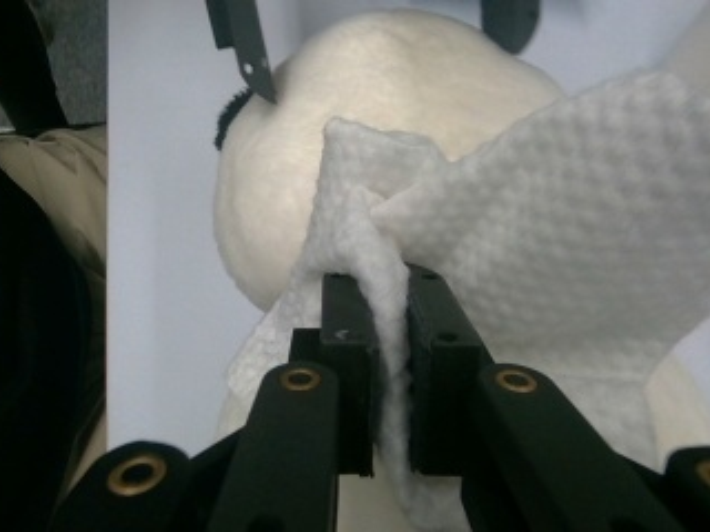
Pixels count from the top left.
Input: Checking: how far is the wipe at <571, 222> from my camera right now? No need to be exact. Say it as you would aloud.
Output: nine centimetres
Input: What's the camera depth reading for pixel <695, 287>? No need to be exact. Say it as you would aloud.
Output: ten centimetres
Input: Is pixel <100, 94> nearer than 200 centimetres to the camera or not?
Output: yes
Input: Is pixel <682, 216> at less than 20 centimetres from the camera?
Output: yes
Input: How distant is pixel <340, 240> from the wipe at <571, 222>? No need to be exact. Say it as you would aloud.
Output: four centimetres
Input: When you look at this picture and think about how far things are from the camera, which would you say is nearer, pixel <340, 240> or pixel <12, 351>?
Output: pixel <340, 240>
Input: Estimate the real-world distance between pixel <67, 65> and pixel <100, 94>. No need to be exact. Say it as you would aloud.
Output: twelve centimetres
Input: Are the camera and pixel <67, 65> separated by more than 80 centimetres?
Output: yes
